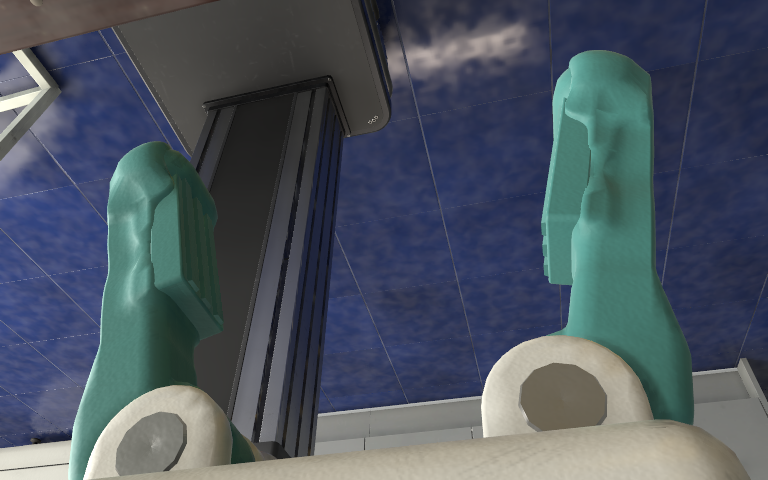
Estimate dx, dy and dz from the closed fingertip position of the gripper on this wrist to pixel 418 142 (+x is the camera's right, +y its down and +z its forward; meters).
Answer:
(0.085, -0.212, 1.273)

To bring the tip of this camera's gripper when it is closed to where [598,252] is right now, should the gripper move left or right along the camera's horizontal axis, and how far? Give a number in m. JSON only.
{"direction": "right", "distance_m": 0.032}

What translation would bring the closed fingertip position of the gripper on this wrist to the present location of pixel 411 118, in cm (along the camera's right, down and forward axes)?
(6.6, -26.0, 122.5)

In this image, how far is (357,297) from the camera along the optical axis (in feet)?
5.990

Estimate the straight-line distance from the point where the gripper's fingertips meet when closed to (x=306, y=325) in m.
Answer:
0.590

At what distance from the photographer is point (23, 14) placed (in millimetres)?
387

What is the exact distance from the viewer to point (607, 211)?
0.083 meters

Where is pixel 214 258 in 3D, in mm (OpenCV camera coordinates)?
(-34, 4, 115)

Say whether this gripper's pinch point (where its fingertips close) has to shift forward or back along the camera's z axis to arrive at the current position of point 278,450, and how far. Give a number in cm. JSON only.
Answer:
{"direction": "forward", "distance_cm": 42.9}

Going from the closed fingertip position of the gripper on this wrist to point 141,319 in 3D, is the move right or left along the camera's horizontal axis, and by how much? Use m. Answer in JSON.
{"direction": "left", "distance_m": 0.035}

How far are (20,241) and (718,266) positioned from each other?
2011 mm

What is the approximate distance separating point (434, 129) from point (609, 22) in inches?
16.79

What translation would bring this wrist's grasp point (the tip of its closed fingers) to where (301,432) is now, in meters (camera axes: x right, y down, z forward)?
(-0.085, 0.225, 0.500)

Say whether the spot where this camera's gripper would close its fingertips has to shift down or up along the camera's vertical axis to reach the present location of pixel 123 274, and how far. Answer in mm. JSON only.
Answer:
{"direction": "down", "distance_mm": 26}

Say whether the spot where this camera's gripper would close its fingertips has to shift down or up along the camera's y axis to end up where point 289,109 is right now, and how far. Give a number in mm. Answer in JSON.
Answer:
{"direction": "up", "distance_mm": 195}

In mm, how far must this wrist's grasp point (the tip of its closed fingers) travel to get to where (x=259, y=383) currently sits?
526

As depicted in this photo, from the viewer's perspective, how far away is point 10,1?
381mm

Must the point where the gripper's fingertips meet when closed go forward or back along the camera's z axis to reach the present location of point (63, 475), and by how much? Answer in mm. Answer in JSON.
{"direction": "forward", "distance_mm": 160}

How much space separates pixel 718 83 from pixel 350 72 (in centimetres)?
83.9

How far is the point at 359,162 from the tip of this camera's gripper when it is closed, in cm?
133.1
